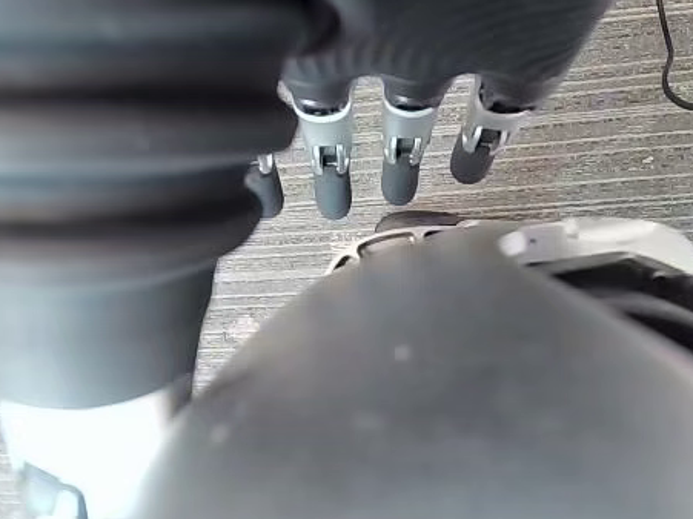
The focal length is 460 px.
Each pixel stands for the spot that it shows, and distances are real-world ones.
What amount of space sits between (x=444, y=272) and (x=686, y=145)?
2.139ft

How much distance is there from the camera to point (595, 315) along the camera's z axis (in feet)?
0.308

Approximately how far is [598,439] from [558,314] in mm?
36

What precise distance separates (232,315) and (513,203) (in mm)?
429

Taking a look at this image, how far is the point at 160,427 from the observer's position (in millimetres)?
67

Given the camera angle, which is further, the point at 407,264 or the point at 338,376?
the point at 407,264

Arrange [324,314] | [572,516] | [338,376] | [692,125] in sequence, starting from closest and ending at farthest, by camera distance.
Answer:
1. [572,516]
2. [338,376]
3. [324,314]
4. [692,125]

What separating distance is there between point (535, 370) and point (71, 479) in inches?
3.00

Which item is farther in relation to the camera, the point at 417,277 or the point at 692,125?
the point at 692,125

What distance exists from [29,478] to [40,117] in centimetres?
5.5

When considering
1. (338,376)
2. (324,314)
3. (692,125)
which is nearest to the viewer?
(338,376)

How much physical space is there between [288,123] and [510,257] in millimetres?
82

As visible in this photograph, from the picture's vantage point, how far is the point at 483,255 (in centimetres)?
12.4

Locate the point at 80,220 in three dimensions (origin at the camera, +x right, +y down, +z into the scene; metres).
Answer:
(-0.029, -0.004, 0.050)

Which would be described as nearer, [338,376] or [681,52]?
[338,376]

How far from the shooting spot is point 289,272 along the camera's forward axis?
26.47 inches

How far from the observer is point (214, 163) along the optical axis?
0.056 meters

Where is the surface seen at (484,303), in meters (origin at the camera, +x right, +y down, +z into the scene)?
(0.029, 0.009, 0.099)

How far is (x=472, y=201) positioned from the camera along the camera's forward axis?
63.8 cm

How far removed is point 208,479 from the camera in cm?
6.1

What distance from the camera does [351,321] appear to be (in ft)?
0.319

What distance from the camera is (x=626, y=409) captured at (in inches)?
2.63

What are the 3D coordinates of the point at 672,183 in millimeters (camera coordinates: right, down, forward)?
(413, -96, 608)
